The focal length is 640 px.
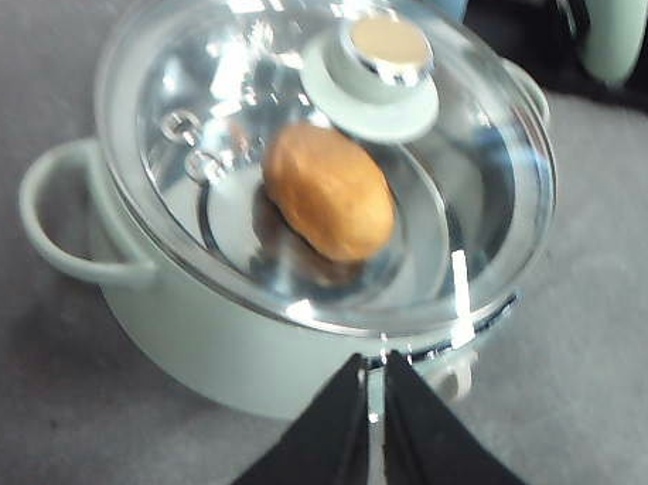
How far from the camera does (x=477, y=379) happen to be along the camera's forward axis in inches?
17.22

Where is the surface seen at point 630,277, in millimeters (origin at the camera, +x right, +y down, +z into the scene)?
(257, 30, 522)

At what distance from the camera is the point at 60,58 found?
49.0cm

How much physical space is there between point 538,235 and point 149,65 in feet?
0.723

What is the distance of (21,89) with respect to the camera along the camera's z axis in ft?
1.532

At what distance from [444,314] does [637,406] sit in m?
0.250

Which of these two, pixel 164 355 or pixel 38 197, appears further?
pixel 164 355

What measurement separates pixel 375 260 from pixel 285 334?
6.02 inches

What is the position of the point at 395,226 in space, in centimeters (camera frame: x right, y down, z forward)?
(4.9, -1.1, 43.8)

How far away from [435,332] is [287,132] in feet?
0.508

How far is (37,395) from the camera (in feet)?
1.207

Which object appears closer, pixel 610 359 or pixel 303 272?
pixel 303 272

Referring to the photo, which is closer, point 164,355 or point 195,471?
point 164,355

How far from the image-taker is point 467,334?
305 millimetres

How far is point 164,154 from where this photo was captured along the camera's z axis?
36.7cm

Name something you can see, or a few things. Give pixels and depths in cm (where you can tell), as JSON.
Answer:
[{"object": "closed glass lid", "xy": [197, 60]}, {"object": "steamer", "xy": [239, 345], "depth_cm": 29.6}, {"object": "lid knob", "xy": [391, 48], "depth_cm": 28.8}]

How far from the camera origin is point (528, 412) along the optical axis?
43.4 centimetres

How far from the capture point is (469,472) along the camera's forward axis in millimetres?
83
